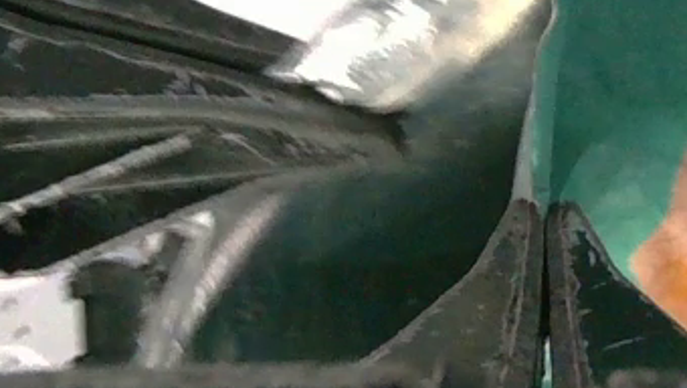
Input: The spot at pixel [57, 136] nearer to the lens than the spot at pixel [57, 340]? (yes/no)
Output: Yes.
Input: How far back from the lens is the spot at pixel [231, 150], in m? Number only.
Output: 0.175
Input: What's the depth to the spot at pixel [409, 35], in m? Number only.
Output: 0.161
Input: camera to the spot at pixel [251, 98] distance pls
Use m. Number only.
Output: 0.160
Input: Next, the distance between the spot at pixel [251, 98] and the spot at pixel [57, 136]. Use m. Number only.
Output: 0.036
